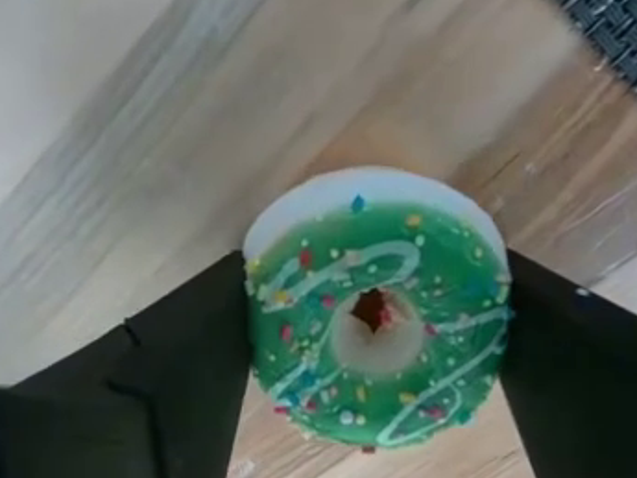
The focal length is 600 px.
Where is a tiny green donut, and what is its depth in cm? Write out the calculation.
Position in the image: (375, 382)
Endpoints: (251, 314), (505, 332)
Size in the image = sqrt((505 - 251)^2 + (332 - 314)^2) = 255 px
Real size ≈ 3.9 cm
Depth = focal length * real size / size in the image = 600 * 3.9 / 255 = 9.2 cm
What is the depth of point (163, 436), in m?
0.061
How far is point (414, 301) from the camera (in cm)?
9.2
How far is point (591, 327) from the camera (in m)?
0.073
